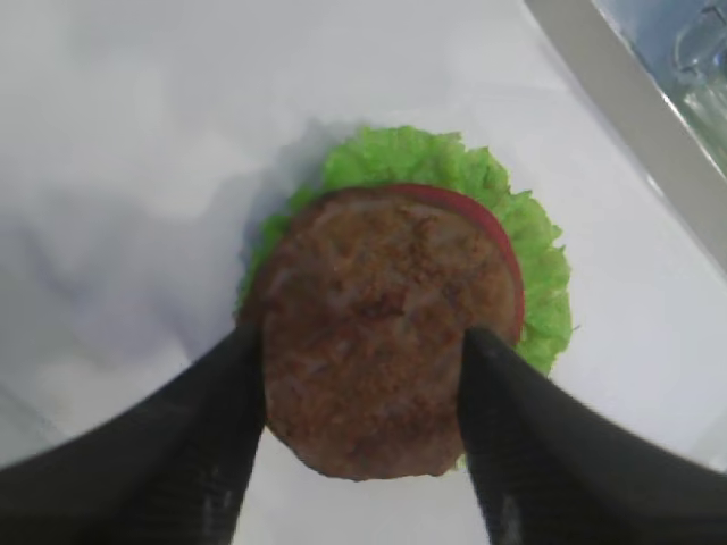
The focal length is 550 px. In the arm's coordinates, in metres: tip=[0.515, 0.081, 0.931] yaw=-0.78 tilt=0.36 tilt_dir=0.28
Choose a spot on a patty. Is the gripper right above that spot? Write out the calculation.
Patty: pixel (392, 342)
Going straight down, the gripper lands at: (344, 369)
Gap right in the picture ~ 0.013 m
Gap up in the picture ~ 0.007 m
Picture right, in the arm's axes = (cos(yaw), sin(yaw)) = (cos(-0.78), sin(-0.78)) = (0.711, -0.703)
Picture up, in the arm's axes = (-sin(yaw), cos(yaw)) = (0.703, 0.711)
Move = gap right * picture right + gap up * picture up = 0.013 * (0.711, -0.703) + 0.007 * (0.703, 0.711) = (0.014, -0.004) m
Target = tip + move = (0.515, 0.081) + (0.014, -0.004) = (0.529, 0.077) m
Distance to move = sqrt(0.014**2 + (-0.004)**2) = 0.015 m
Lined up (within 0.02 m)? 0.015 < 0.02, so yes
